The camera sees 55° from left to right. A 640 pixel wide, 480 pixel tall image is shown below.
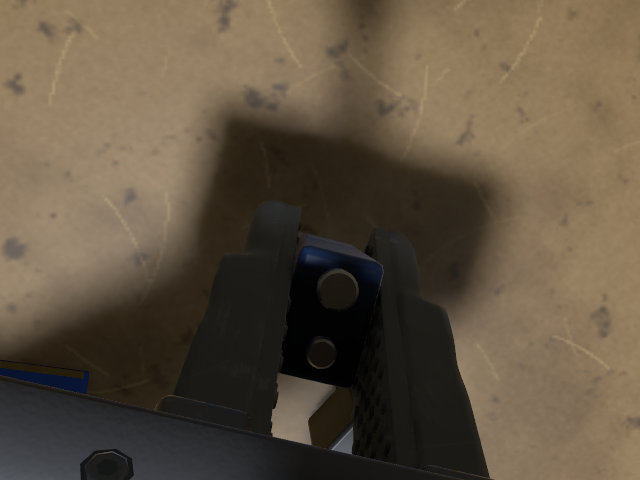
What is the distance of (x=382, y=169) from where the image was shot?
265 millimetres

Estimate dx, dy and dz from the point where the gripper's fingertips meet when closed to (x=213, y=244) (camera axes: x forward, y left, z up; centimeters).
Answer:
(10.9, 4.8, 0.1)

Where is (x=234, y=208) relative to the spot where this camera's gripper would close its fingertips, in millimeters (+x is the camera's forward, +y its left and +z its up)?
(108, 38, 16)

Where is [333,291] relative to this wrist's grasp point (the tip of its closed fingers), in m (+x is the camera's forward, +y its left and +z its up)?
(-0.037, -0.001, -0.007)

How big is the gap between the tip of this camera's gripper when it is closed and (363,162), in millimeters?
118

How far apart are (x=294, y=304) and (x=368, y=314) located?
0.58 inches

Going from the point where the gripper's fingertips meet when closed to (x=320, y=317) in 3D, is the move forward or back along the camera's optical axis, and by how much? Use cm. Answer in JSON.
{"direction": "back", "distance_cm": 3.3}

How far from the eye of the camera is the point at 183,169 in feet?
0.847

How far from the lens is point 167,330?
0.263 meters

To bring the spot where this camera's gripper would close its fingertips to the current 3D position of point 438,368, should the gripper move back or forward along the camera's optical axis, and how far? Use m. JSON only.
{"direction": "back", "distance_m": 0.048}

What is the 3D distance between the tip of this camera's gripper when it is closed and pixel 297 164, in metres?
0.115

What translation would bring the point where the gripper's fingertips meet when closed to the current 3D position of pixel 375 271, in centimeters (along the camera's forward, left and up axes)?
(-3.3, -0.9, -0.4)

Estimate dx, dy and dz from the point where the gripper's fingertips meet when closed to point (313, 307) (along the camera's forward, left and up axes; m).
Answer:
(-0.033, 0.003, -0.011)

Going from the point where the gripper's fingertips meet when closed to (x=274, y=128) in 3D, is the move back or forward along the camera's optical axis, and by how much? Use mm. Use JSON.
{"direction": "forward", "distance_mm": 107}

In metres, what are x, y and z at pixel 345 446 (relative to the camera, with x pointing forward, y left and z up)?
(0.226, -0.009, -0.077)

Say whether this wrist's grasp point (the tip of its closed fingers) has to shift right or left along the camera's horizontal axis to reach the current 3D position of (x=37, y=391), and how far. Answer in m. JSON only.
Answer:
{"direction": "left", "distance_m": 0.030}

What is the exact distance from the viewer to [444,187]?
0.268 meters

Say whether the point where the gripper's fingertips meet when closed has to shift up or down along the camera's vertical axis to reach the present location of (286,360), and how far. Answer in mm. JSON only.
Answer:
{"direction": "down", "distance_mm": 21}

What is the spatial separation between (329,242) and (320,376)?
36 mm
